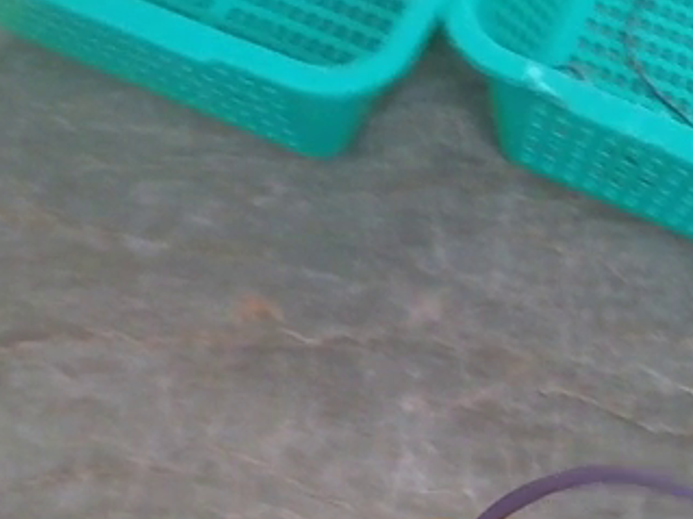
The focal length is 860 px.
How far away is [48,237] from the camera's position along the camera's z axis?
15.62 inches

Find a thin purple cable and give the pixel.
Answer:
(572,480)

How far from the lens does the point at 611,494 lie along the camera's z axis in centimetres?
34.6

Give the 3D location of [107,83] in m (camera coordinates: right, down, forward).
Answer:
(-0.116, -0.087, 0.436)

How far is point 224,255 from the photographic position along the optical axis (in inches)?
15.52

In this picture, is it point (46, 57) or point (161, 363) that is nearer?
point (161, 363)

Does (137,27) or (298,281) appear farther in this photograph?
(298,281)

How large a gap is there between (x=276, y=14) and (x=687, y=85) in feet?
0.730

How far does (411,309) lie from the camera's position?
383mm

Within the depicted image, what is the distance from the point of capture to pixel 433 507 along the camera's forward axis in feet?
1.127

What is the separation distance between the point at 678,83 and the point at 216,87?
24.4cm

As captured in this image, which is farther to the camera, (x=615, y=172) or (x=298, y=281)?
(x=298, y=281)

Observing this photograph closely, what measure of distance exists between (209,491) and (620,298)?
0.199 meters

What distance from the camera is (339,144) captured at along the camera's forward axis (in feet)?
1.304

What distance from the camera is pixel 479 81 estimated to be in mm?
443

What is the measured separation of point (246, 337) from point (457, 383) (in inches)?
3.66

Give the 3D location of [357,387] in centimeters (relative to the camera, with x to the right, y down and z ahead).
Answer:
(0.5, 5.4, 36.6)

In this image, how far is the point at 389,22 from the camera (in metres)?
0.453
